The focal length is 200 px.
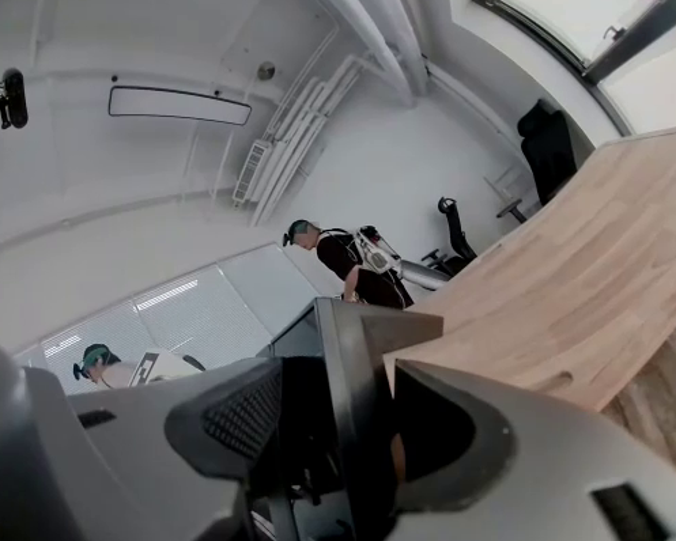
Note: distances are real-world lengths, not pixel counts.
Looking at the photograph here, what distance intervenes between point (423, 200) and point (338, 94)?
1612mm

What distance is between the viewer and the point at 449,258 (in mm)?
2149

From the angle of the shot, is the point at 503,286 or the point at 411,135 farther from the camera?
the point at 411,135

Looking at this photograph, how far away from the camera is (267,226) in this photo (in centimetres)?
330.5

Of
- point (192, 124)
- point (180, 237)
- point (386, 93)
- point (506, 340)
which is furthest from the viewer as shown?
point (180, 237)

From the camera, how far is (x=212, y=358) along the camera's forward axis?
1817 millimetres

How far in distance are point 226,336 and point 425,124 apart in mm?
3223

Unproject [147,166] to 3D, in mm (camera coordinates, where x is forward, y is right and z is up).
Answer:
(1676, -2189, 1179)

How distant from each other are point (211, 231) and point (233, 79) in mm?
1953

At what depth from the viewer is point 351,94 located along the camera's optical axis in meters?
2.14

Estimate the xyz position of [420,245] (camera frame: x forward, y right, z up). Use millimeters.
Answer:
(2394, 1006, 299)

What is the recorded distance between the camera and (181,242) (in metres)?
2.26

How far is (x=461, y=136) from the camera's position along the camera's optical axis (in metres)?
1.78

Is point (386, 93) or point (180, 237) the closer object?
point (386, 93)

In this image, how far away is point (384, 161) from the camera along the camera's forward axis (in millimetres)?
2286

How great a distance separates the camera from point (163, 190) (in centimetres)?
210.7

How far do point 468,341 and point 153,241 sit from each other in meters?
3.08

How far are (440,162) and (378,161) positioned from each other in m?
0.73

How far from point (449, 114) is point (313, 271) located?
8.997 feet

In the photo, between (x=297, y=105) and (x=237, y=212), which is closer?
(x=297, y=105)

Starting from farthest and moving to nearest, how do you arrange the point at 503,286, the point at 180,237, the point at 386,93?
the point at 180,237 > the point at 386,93 > the point at 503,286

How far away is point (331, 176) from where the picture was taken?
267.1 cm

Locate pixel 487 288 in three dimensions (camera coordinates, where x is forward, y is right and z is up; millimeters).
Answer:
(569, 469, -61)
